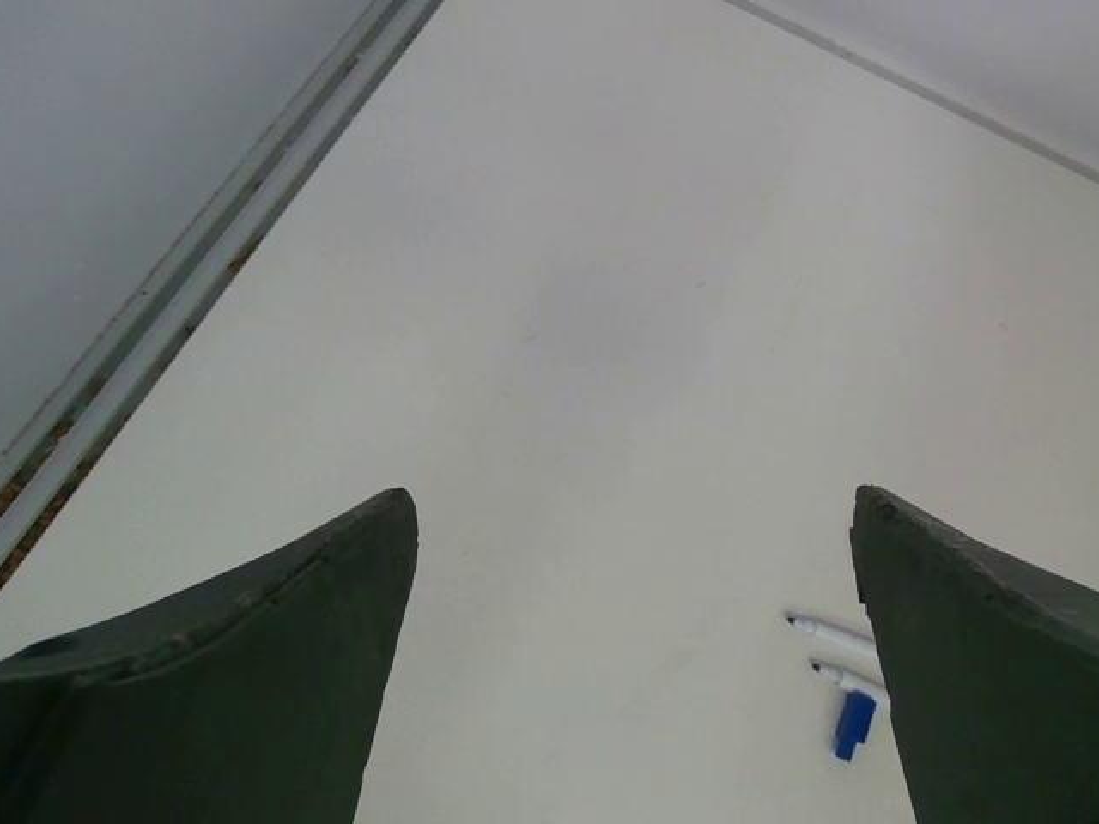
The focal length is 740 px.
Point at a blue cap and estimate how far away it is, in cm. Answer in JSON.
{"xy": [852, 733], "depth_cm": 38.0}
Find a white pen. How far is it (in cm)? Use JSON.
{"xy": [821, 630], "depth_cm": 40.1}
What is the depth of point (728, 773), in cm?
36.7
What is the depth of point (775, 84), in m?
0.551
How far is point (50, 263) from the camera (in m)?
0.357
